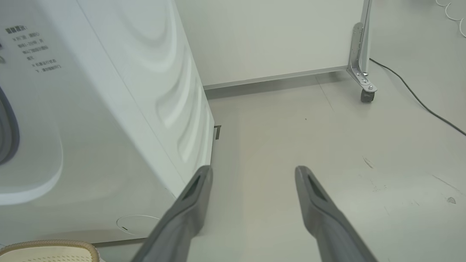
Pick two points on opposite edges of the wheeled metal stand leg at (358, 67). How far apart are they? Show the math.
Real span ≈ 24.1 cm
Edges: (352, 34), (366, 102)
Apparent span = √((366 − 352)² + (102 − 34)²) = 69 px
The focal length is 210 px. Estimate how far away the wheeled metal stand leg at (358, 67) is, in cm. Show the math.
Distance = focal length × real span / apparent span = 210 × 24.1 / 69 = 73.3 cm
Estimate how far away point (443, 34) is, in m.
1.00
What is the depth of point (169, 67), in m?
0.40
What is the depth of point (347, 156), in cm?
58.4
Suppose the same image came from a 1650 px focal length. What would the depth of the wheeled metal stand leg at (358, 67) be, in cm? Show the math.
Distance = focal length × real span / apparent span = 1650 × 24.1 / 69 = 576.3 cm
